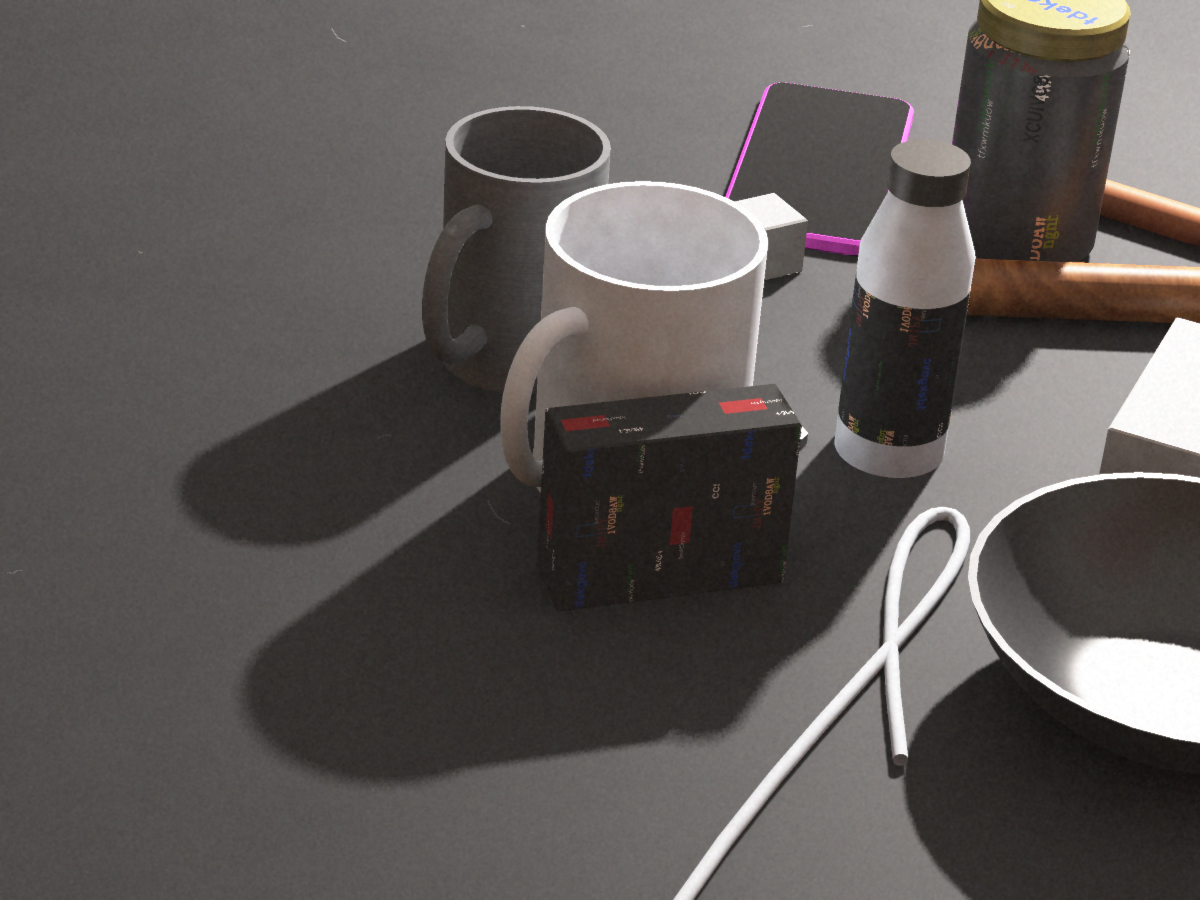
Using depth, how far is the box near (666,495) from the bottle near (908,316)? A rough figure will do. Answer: It's about 131 millimetres.
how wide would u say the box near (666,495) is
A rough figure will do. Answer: The box near (666,495): about 92 millimetres.
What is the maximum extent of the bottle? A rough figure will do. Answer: Looks like 136 millimetres.
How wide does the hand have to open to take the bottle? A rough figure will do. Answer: Roughly 44 millimetres.
